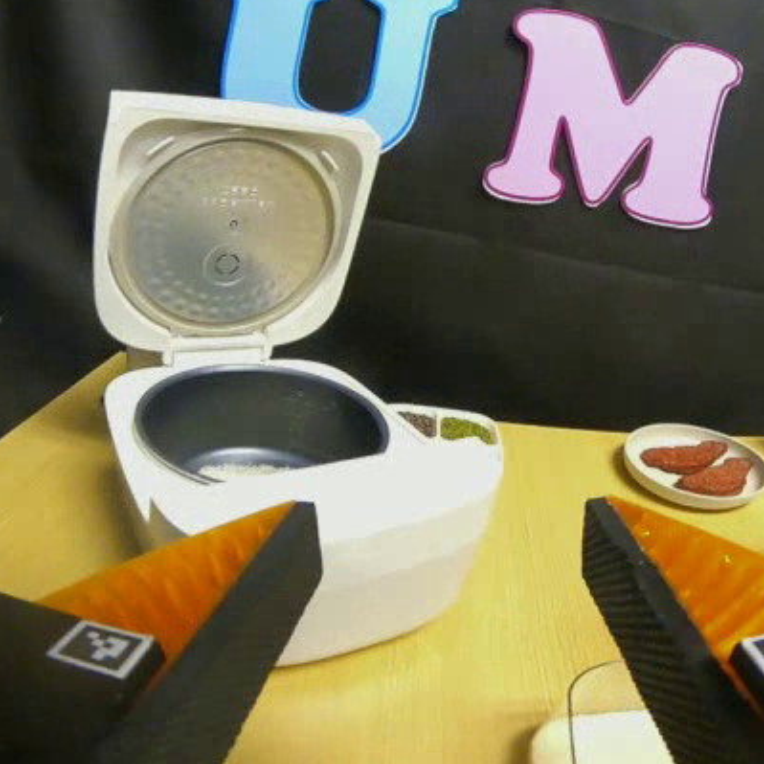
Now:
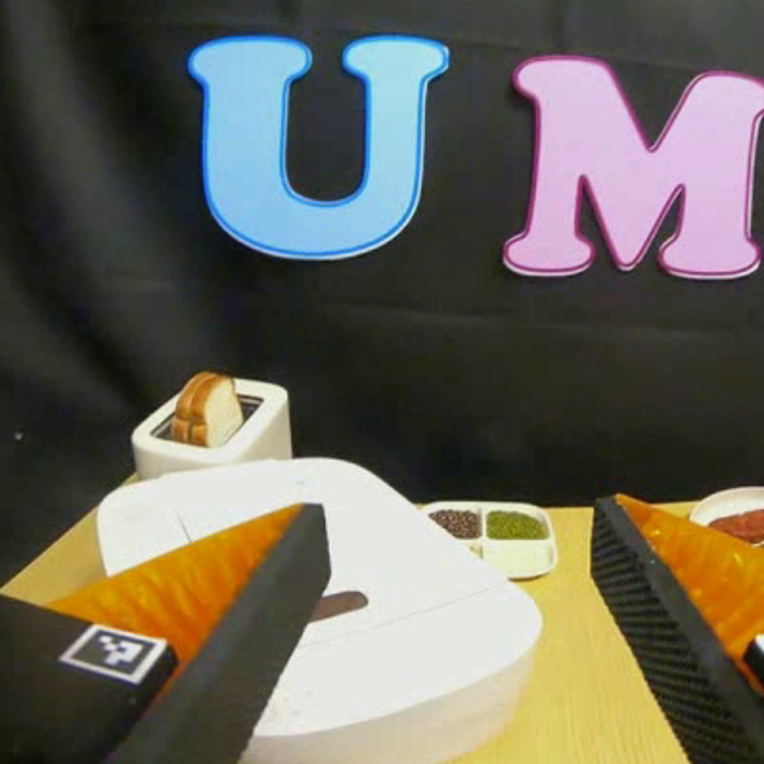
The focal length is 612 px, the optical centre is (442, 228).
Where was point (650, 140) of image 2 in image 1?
[626, 95]
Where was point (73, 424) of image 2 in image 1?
[52, 305]
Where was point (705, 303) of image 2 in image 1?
[659, 248]
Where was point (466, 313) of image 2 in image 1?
[440, 228]
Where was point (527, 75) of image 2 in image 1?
[525, 23]
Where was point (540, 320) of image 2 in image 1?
[508, 243]
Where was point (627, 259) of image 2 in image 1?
[592, 197]
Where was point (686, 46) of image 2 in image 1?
[671, 18]
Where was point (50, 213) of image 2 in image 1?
[68, 102]
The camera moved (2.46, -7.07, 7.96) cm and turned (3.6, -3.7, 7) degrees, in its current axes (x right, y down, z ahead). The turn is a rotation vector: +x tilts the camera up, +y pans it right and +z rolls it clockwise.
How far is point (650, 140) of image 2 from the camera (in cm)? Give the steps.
Match in image 1: (626, 95)
Lens distortion: too large to triangulate
Depth by eye ≈ 74.2 cm
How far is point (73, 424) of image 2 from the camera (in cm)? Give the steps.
Match in image 1: (52, 305)
Lens distortion: too large to triangulate
Depth by eye ≈ 72.9 cm
